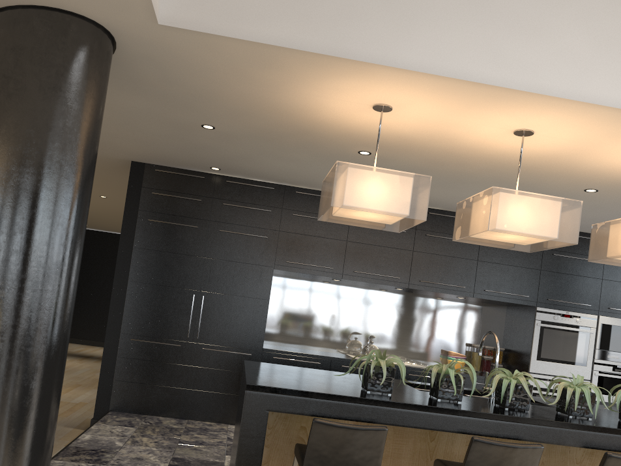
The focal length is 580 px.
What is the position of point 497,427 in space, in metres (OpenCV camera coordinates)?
(0.95, 0.98, 2.84)

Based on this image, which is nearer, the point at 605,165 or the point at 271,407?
the point at 271,407

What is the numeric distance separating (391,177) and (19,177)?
1898 millimetres

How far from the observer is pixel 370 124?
3891 mm

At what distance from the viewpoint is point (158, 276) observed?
18.9 ft

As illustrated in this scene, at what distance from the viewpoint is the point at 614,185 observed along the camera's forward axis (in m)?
4.52

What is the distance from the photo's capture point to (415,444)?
335 cm

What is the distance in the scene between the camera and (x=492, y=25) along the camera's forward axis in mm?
3107

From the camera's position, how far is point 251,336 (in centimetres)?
579

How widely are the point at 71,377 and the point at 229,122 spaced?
6.02 m

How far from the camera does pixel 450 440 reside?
3379 millimetres

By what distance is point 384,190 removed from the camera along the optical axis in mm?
3226

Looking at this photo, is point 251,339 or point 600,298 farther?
point 600,298

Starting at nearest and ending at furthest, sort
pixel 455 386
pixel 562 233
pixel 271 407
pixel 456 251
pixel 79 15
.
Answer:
pixel 271 407, pixel 79 15, pixel 455 386, pixel 562 233, pixel 456 251

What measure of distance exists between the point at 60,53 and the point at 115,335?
344 cm

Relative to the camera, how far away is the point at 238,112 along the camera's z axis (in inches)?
158

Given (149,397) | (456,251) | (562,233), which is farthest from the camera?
(456,251)

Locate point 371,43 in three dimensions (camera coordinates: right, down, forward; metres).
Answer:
(0.30, -0.95, 3.01)

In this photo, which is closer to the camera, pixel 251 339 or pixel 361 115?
pixel 361 115

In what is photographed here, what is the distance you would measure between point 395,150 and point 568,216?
1441mm

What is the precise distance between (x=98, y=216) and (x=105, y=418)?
646 cm

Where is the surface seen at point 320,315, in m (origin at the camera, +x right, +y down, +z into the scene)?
(0.12, 0.96, 6.59)

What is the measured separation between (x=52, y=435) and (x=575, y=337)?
17.7ft
